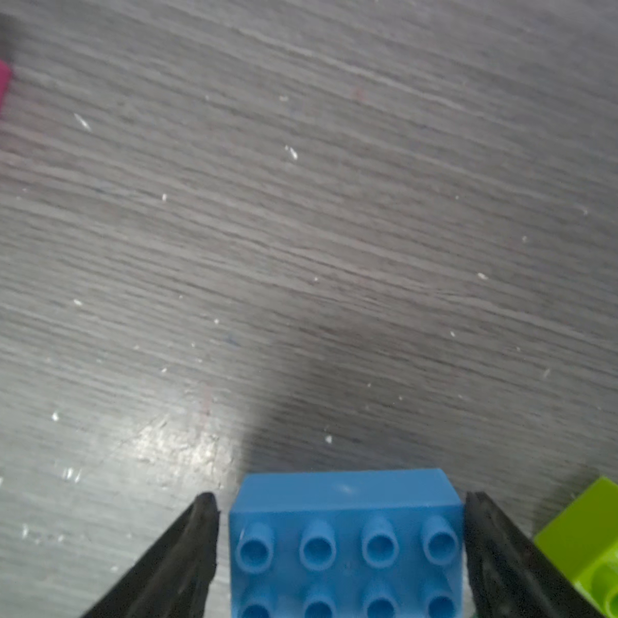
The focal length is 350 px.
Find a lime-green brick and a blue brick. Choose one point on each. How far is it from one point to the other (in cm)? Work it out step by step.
Lime-green brick: at (610, 544), depth ≈ 9.7 cm
Blue brick: at (345, 544), depth ≈ 8.3 cm
Difference in the image plane ≈ 7.5 cm
Depth difference = 9.7 − 8.3 = 1.4 cm
Straight-line distance = √(difference in the image plane² + depth difference²) = √(7.5² + 1.4²) = 7.6 cm
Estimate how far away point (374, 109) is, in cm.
10.3
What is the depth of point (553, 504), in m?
0.113
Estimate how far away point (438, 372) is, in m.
0.108
